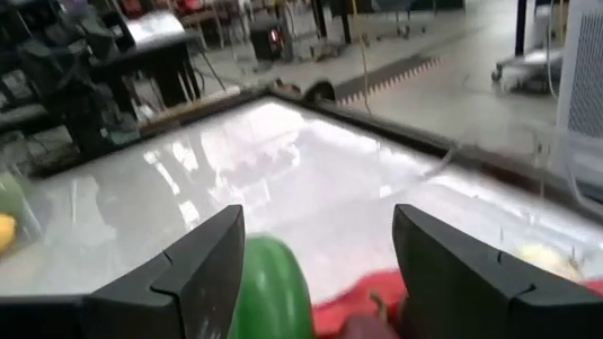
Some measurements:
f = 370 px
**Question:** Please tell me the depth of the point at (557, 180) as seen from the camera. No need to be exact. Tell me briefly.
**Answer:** It's 34 centimeters away.

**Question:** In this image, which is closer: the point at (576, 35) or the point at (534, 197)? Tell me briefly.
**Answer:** the point at (534, 197)

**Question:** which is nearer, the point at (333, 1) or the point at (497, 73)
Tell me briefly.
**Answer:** Pretty sure it's the point at (497, 73).

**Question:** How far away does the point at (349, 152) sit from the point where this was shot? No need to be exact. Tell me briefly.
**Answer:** Approximately 50 centimeters.

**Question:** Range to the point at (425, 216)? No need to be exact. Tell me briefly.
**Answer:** 10 centimeters.

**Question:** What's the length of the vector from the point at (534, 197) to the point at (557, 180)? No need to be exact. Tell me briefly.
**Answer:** Estimated: 2 centimeters.

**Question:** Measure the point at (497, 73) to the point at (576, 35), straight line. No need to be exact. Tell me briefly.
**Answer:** They're about 208 centimeters apart.

